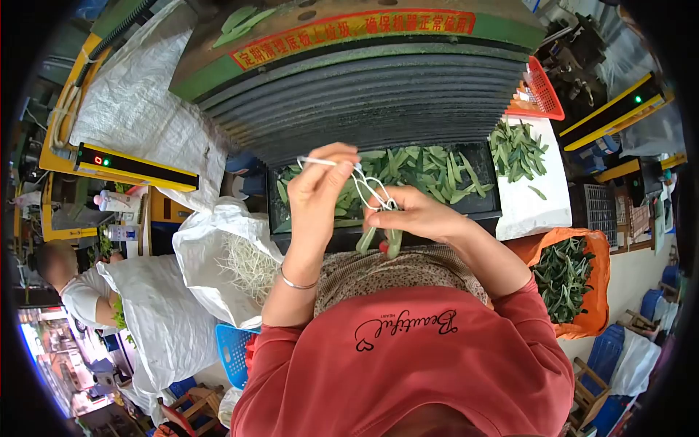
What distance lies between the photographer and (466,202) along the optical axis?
420 millimetres

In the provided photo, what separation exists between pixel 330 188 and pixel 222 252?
0.642m

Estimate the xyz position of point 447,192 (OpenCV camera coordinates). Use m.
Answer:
(0.192, -0.055, 0.419)

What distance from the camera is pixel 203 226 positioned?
0.466m

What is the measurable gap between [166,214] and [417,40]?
3.990 feet

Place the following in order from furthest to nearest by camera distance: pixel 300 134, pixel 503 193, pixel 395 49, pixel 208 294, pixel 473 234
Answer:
pixel 208 294 → pixel 503 193 → pixel 300 134 → pixel 473 234 → pixel 395 49

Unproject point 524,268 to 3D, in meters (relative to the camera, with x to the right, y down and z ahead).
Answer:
(0.269, 0.076, 0.267)

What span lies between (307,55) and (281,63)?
0.032 m

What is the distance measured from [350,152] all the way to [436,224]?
0.130 metres

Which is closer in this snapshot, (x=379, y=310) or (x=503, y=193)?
(x=379, y=310)

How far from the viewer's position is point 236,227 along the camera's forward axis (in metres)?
0.466

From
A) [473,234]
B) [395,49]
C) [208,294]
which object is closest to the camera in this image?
[395,49]

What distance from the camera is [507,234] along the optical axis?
42.4 cm

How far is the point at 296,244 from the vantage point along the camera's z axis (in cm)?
25.7

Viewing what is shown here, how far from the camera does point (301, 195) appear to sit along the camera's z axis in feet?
0.772

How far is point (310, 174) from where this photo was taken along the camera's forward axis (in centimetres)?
23.1

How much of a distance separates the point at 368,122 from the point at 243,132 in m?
0.211

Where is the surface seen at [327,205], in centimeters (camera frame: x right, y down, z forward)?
(-2.5, -1.5, 23.5)

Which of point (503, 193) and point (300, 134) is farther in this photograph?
point (503, 193)

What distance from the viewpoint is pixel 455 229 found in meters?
0.256

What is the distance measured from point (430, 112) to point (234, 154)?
526 millimetres

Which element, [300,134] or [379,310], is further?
[300,134]

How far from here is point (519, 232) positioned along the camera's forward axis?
419mm
